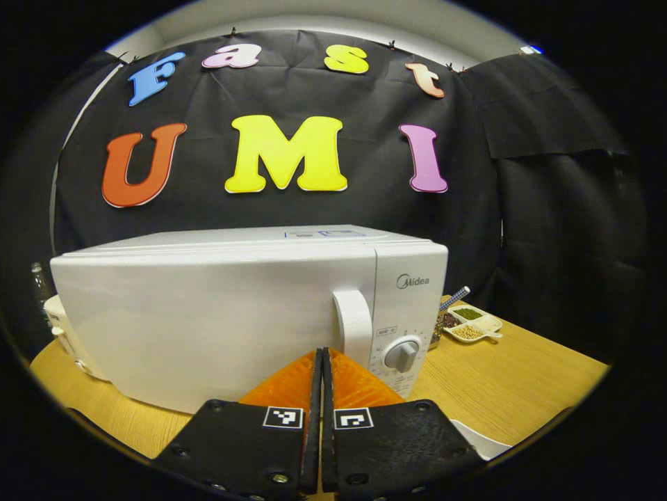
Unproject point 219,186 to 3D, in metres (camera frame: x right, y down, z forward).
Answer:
(-0.301, -0.195, 0.510)

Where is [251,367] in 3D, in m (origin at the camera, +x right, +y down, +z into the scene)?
(-0.065, 0.106, 0.146)

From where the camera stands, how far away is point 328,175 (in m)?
0.582

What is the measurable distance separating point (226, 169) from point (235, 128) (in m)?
0.153

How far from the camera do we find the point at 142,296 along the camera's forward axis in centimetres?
11.7

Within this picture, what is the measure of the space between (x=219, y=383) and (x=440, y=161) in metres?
0.853

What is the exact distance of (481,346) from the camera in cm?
32.6

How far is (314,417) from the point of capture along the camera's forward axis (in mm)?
66

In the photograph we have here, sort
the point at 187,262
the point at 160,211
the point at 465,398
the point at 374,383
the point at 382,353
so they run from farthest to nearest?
the point at 160,211, the point at 465,398, the point at 382,353, the point at 187,262, the point at 374,383

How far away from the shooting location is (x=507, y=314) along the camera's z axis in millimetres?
707

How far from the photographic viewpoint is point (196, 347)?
13.3 cm

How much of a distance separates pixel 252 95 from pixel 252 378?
0.788m

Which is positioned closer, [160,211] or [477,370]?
[477,370]

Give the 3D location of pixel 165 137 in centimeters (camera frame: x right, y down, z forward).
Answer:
(-49.0, -38.1, 42.6)

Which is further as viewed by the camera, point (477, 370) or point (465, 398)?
point (477, 370)

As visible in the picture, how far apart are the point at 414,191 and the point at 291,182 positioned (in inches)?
14.69

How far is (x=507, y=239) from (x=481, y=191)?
251mm

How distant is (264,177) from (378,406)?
0.594m

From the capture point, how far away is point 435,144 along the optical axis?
0.652 m

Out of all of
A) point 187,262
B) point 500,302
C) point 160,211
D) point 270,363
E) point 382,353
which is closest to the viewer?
point 187,262

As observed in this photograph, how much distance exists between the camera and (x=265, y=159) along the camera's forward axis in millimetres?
539

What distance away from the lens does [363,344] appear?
0.442ft

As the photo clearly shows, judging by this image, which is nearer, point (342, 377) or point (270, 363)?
point (342, 377)
